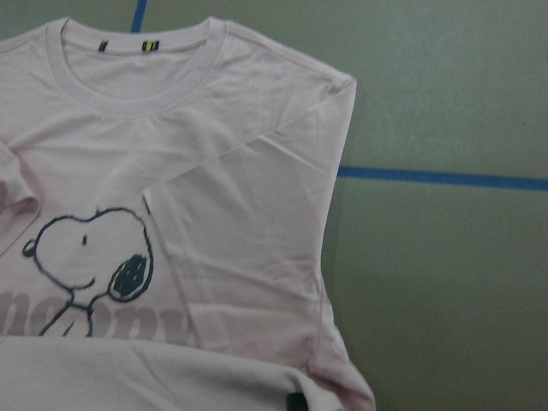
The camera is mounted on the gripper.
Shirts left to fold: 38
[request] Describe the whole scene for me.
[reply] A pale pink T-shirt with a cartoon print lies on a dull green surface marked with blue lines. Part of the shirt is folded over its front, and a pale stretch of fabric covers the bottom of the view.
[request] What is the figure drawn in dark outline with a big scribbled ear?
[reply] It is the cartoon dog Snoopy.
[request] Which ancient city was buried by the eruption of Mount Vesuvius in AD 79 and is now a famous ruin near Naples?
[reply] The city was Pompeii.
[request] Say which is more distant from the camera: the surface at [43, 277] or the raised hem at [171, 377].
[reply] The surface at [43, 277].
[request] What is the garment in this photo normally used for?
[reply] It is worn on the upper body as clothing.
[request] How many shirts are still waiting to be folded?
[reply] 38 shirts
